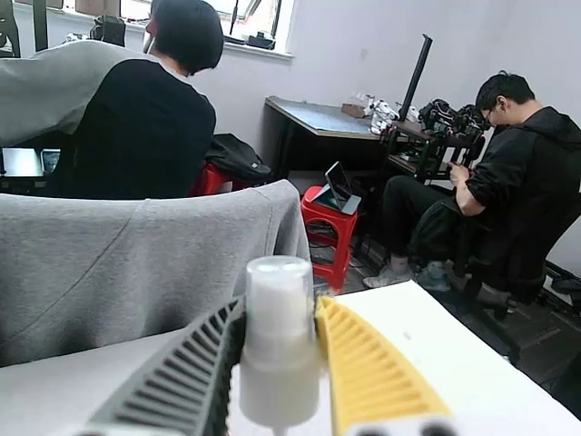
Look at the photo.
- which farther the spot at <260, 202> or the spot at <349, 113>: spot at <349, 113>
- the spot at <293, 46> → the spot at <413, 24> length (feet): 3
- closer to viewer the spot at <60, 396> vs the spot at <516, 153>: spot at <60, 396>
